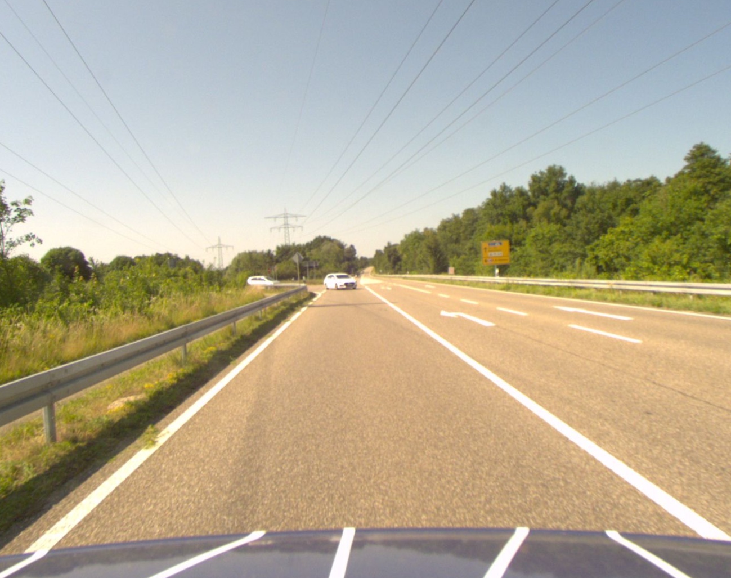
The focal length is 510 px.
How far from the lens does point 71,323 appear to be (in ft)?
45.2

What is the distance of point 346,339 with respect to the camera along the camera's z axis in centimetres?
1251

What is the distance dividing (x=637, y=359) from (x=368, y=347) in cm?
502

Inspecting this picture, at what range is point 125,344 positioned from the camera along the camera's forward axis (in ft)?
45.7

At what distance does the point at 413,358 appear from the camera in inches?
388

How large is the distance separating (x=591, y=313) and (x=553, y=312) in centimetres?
137

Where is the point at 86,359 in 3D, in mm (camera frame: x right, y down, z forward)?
(-6526, 1644, 11823)

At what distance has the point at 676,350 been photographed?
9798mm

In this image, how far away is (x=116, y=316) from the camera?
1690cm

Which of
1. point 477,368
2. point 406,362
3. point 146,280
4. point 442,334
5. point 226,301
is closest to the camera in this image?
point 477,368

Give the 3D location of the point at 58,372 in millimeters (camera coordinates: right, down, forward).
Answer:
(-6393, 1717, 10497)

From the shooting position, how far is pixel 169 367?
8.51 meters

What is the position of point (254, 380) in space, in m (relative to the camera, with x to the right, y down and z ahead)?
(-1.76, 1.44, 8.06)

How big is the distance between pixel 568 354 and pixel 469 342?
7.89 ft

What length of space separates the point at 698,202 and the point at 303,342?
150 ft

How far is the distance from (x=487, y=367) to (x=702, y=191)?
4821cm

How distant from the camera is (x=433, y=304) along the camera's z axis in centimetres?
2393

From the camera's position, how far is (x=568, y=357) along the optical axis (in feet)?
30.9

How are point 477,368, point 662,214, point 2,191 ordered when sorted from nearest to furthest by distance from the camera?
point 477,368 < point 2,191 < point 662,214

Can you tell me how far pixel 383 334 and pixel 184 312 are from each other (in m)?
9.36

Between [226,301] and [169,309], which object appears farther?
[226,301]

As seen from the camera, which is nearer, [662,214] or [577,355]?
[577,355]

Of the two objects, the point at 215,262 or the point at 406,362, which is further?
the point at 215,262
